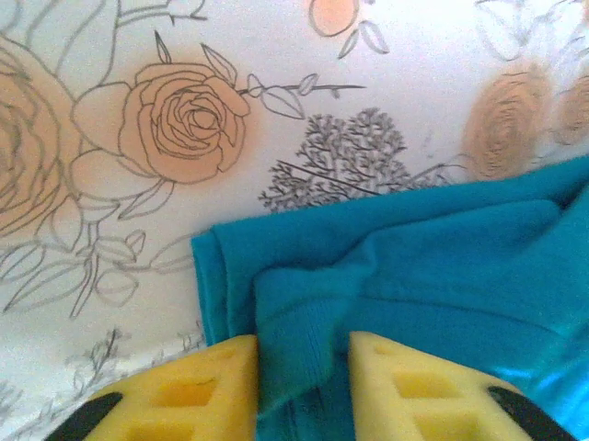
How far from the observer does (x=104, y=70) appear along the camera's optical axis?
67 millimetres

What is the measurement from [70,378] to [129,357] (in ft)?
0.045

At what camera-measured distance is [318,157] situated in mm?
95

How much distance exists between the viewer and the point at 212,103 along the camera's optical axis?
0.078 meters

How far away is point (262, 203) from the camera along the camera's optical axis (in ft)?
0.305

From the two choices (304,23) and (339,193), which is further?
(339,193)

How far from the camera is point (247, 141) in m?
0.085

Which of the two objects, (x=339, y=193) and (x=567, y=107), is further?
(x=567, y=107)

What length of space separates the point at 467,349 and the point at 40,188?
114 mm

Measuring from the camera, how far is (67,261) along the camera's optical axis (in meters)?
0.078

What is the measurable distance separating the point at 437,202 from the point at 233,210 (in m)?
0.065

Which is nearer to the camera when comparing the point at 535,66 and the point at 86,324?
the point at 86,324

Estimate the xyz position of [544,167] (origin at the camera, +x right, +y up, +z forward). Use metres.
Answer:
(0.098, 0.021, 0.141)

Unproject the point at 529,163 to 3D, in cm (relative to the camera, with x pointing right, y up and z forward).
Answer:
(8.9, 2.2, 13.6)

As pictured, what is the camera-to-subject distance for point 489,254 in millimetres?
112

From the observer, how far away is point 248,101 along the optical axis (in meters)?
0.082

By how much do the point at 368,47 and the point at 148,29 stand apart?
0.051m
